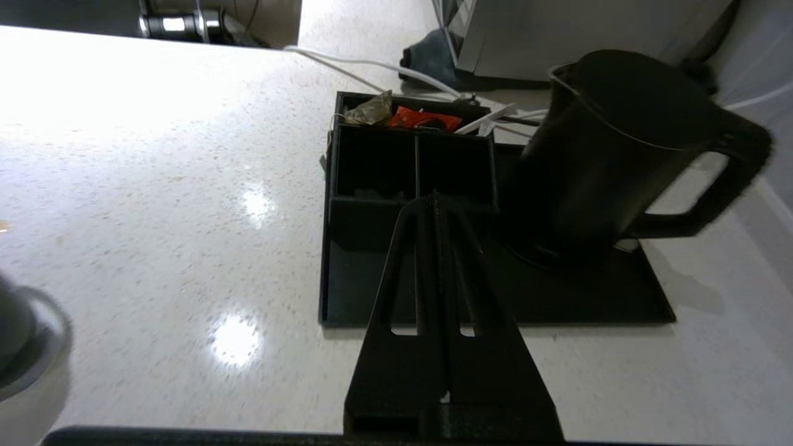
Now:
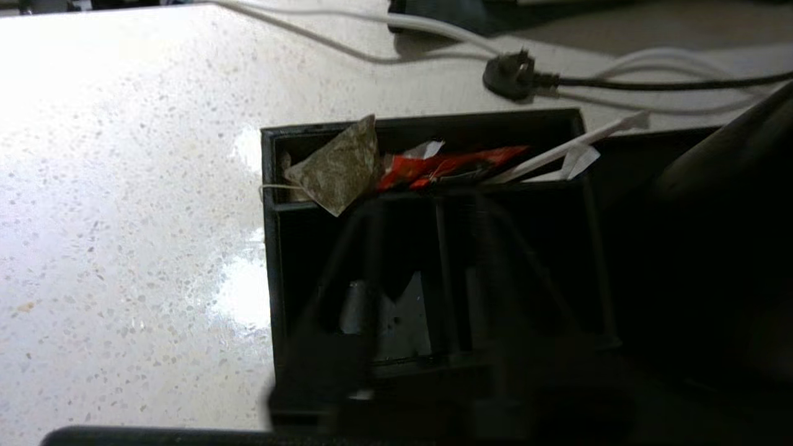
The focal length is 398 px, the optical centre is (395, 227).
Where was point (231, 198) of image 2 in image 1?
[298, 145]
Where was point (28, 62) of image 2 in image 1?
[186, 66]
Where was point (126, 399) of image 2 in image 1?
[230, 227]
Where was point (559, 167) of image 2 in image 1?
[477, 133]
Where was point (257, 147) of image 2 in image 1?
[316, 124]
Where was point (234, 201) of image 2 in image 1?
[300, 146]
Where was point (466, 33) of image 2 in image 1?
[443, 85]
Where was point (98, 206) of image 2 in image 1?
[221, 138]
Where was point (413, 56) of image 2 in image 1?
[411, 94]
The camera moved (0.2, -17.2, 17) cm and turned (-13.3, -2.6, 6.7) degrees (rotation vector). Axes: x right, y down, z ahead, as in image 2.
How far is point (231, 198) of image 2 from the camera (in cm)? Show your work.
In image 1: (298, 145)
Lens distortion: small
Without the rotation = (298, 145) rotated by (13.3, 2.6, -6.7) degrees = (295, 56)
Shift in y = 56 - 198 = -142 px
Pixels from centre = 56 - 227 = -171 px
Depth = (focal length * move down - pixels from centre * move ahead) / shift = (398 * (-17.2) - (-171) * 17) / (-142) = (-6845.6 - (-2907)) / (-142) = -3938.6 / (-142) = 27.7 cm
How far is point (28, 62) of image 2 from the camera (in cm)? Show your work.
In image 1: (186, 66)
Lens distortion: small
Without the rotation = (186, 66) rotated by (13.3, 2.6, -6.7) degrees = (160, -20)
Shift in x = 160 - 28 = 132 px
Pixels from centre = 160 - 395 = -235 px
Depth = (focal length * move right - pixels from centre * move ahead) / shift = (398 * 0.2 - (-235) * 17) / 132 = (79.6 - (-3995)) / 132 = 4074.6 / 132 = 30.9 cm
